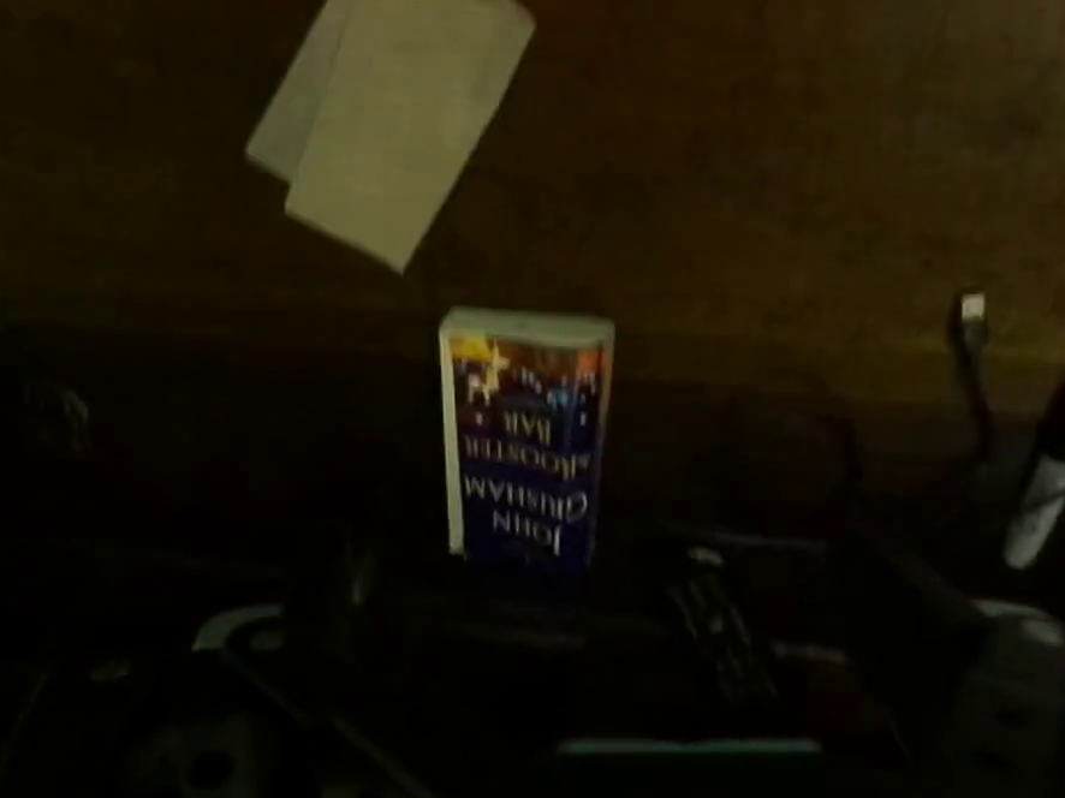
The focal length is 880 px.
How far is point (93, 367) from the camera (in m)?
0.696
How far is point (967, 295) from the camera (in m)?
0.497
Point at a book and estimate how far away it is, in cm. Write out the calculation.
Position in the image: (525, 358)
Opposite edges: (445, 435), (601, 447)
Apparent size = √((601 − 445)² + (447 − 435)²) = 156 px
Actual size ≈ 10.4 cm
Depth = focal length × actual size ÷ apparent size = 880 × 10.4 ÷ 156 = 58.7 cm
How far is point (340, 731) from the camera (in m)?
0.091
